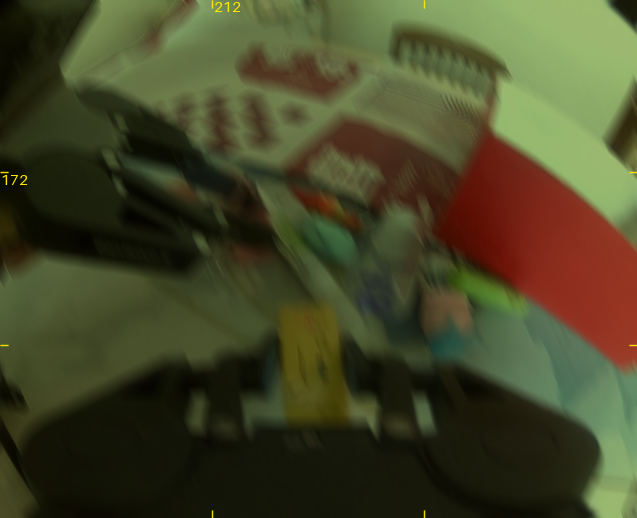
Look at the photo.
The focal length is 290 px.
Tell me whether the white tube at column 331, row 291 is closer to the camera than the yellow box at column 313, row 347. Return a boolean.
False

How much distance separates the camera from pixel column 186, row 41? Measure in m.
0.549m

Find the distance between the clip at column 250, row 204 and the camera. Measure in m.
0.174m

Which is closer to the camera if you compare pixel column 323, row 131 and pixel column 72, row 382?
Pixel column 72, row 382

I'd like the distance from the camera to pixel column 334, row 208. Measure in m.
0.203m

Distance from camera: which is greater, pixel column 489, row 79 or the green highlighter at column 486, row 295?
Pixel column 489, row 79

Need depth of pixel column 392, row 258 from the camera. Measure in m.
0.185m

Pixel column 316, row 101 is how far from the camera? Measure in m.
0.347m

